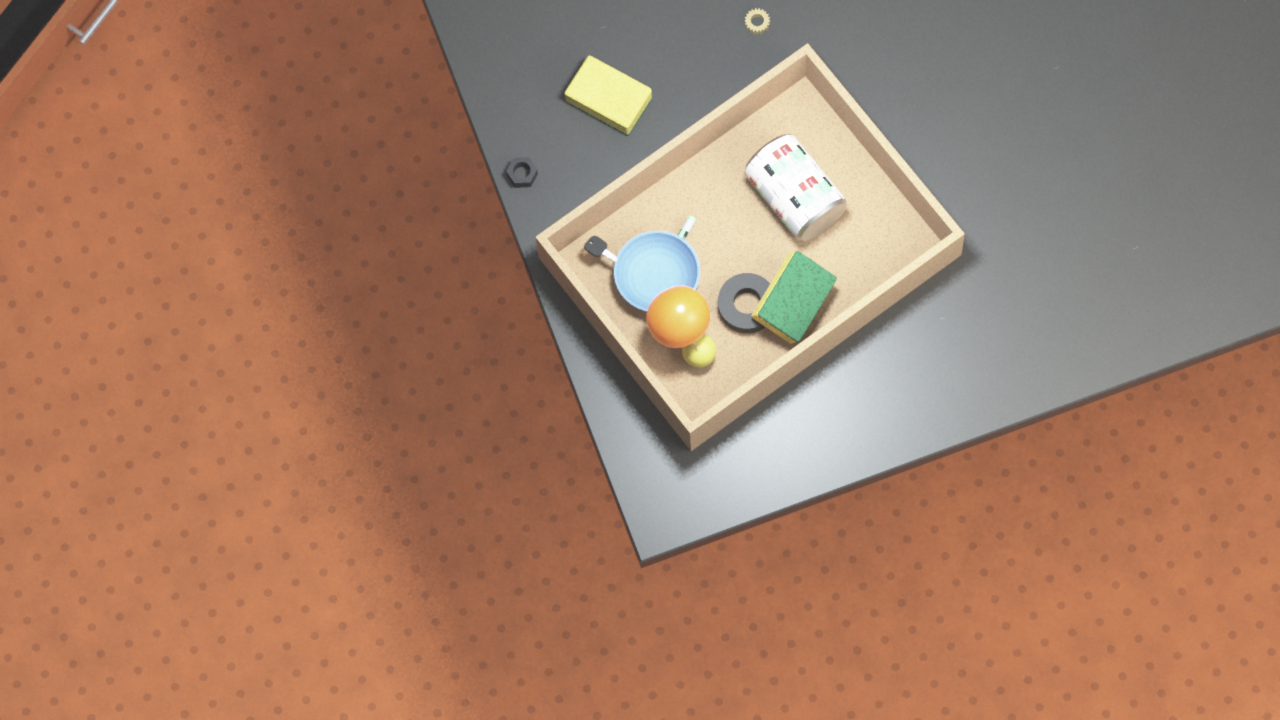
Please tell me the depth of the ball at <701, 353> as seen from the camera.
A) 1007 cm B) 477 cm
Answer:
B
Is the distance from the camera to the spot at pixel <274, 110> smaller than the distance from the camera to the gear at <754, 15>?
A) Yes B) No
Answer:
B
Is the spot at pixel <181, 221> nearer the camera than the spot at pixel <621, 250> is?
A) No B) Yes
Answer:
A
